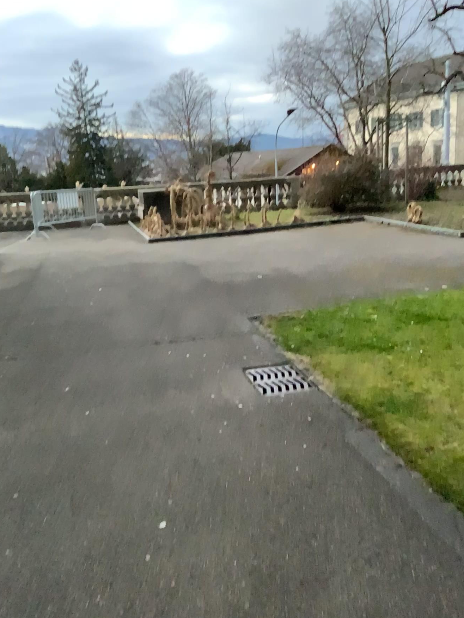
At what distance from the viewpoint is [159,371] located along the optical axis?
4273mm

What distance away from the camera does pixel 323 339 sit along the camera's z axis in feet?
15.7

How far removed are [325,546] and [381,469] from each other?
65cm

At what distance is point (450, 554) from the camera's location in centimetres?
219

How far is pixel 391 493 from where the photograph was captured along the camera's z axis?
2.59 meters

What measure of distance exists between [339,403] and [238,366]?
99 cm

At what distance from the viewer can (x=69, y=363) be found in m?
4.47

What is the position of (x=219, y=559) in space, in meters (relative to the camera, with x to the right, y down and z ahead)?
(-0.05, 0.98, 2.22)

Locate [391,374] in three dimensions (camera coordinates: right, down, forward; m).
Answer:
(1.10, 0.45, 3.90)

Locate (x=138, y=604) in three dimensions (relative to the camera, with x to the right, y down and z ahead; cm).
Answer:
(-33, 104, 202)

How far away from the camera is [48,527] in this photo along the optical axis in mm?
2462

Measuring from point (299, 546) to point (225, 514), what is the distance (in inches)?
14.8

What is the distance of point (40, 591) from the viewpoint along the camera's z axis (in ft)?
6.91

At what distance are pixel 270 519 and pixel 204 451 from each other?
0.71 metres

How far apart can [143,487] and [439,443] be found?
60.3 inches

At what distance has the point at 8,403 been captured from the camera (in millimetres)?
3776

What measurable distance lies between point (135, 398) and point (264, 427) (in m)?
0.98

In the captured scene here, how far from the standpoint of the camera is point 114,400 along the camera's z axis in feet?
12.4
